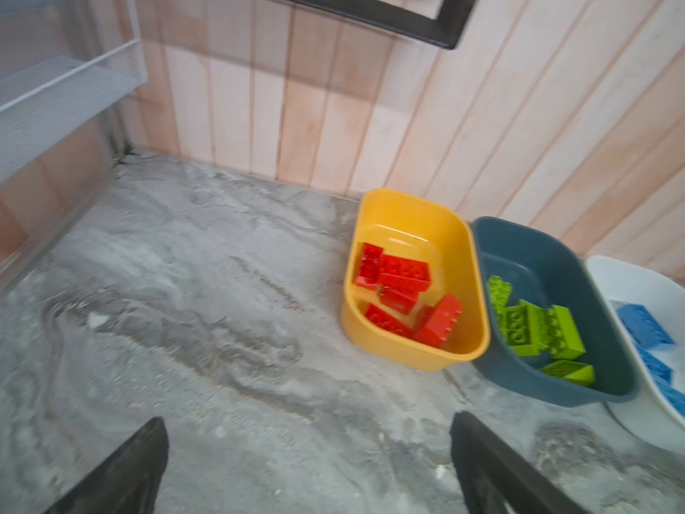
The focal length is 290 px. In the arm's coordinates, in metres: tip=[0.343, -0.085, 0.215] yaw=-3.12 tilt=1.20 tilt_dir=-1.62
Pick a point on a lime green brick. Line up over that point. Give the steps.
Lime green brick: at (573, 372)
Where the gripper would land: (269, 493)
Gap right in the picture: about 0.343 m
Gap up in the picture: about 0.109 m
Picture right, in the arm's axes = (cos(yaw), sin(yaw)) = (cos(-3.12), sin(-3.12)) = (-1.000, -0.022)
Picture up, in the arm's axes = (-sin(yaw), cos(yaw)) = (0.022, -1.000)
Move = gap right * picture right + gap up * picture up = 0.343 * (-1.000, -0.022) + 0.109 * (0.022, -1.000) = (-0.341, -0.117) m
Goal = tip + move = (0.343, -0.085) + (-0.341, -0.117) = (0.002, -0.202) m
Distance to move = sqrt((-0.341)^2 + (-0.117)^2) = 0.361 m
Lined up to begin with (within 0.02 m)? 0.361 >= 0.02, so no
